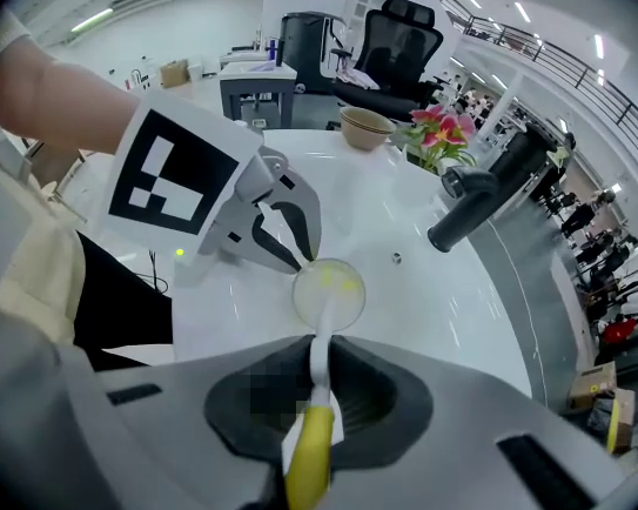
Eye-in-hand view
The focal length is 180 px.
Operator: From the viewpoint of this shot, is the spot at 187,234 under 7 cm away?
Robot: no
Operator: What's the range from the camera to the spot at 491,222 in cm? Reply in plain English.
Robot: 119.3 cm from the camera.
Operator: Kindly provide the distance between the spot at 227,262 and the spot at 491,222. Answer in cm. Reply in plain English.
Robot: About 197.4 cm apart.
Operator: what is distance between the spot at 244,223 and the spot at 471,260
Answer in cm. Reply in plain English.
Robot: 30.9 cm or so.
Operator: How far away does the spot at 299,143 sit from the point where this was shot in cm? Reply in plain English.
Robot: The camera is 30.5 cm from the spot at 299,143.
Operator: what is distance between the spot at 187,234 and the spot at 299,143
Answer in cm. Reply in plain English.
Robot: roughly 29.6 cm
